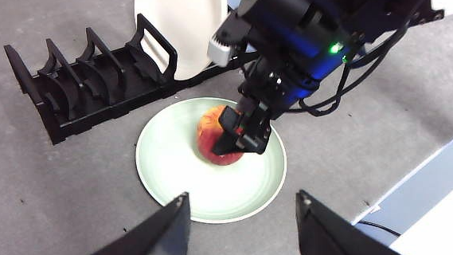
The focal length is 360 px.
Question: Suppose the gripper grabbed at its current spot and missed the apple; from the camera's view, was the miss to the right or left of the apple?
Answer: right

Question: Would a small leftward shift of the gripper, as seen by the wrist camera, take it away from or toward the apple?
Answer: toward

